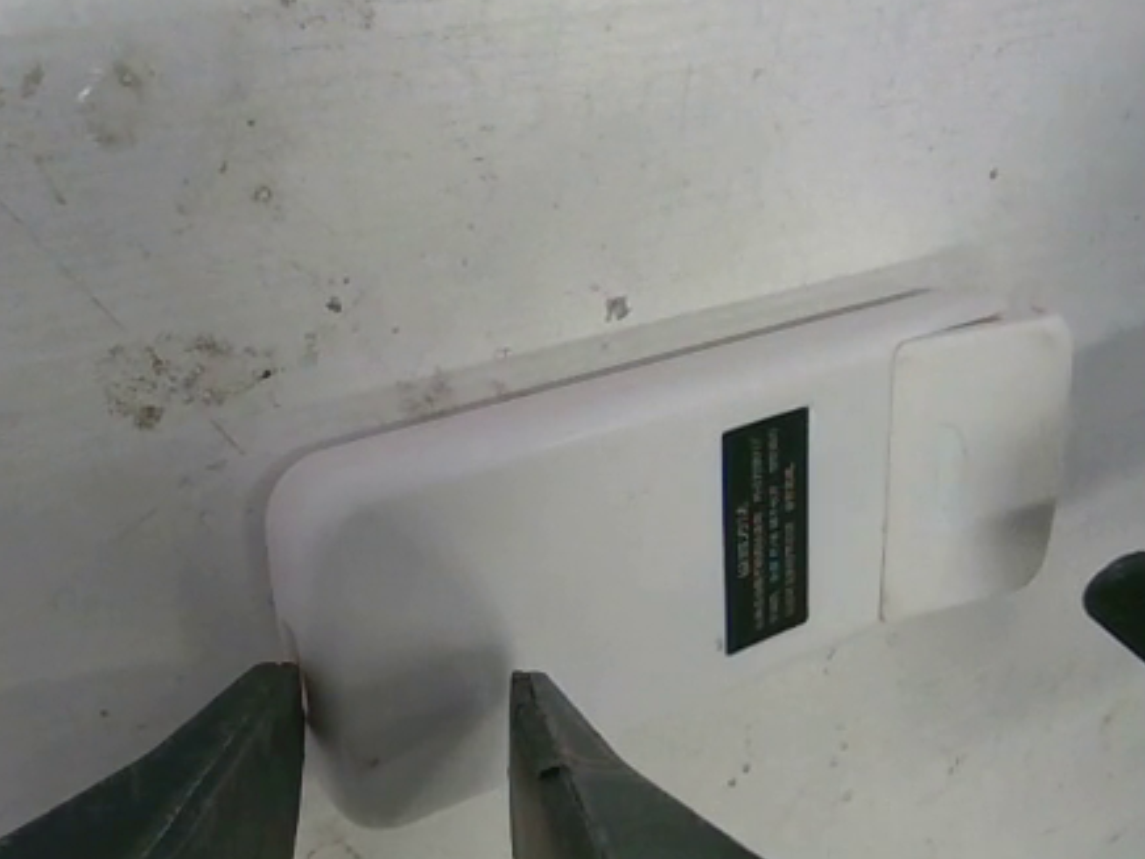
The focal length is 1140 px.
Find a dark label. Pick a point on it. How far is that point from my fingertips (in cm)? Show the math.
Where the fingertips would meet: pixel (403, 689), depth ≈ 14.9 cm
Dark label: pixel (762, 453), depth ≈ 16.8 cm
Forward = object depth - fingertip depth = 16.8 - 14.9 = 1.9 cm
Right of the fingertips ≈ 5.3 cm
Down from the fingertips ≈ -3.3 cm
Total distance = √(forward² + right² + down²) = √(1.9² + 5.3² + (-3.3)²) = 6.5 cm
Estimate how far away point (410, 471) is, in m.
0.145
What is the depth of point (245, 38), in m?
0.132
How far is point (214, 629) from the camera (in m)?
0.155
